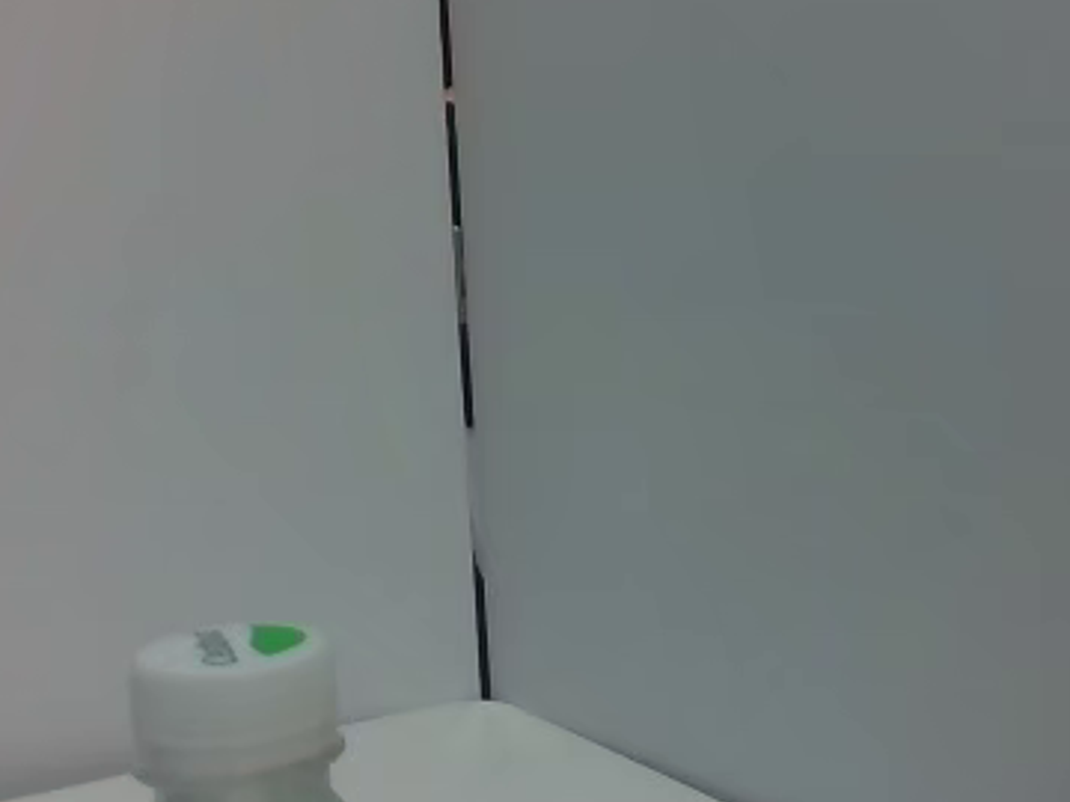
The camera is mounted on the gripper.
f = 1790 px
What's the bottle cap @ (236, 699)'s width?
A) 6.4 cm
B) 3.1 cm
B)
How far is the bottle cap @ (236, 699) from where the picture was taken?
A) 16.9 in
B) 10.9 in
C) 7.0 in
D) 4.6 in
B)
